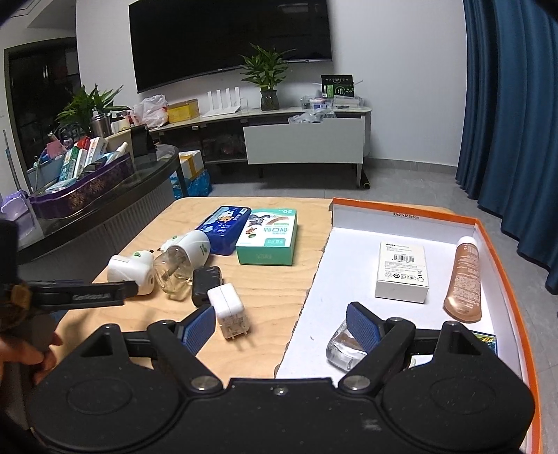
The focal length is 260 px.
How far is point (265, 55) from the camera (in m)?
1.169
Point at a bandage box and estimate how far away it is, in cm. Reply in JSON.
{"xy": [268, 237], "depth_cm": 34.4}
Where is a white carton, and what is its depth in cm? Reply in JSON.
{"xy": [401, 265], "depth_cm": 27.6}
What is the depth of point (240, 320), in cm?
24.2
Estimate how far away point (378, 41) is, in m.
1.169
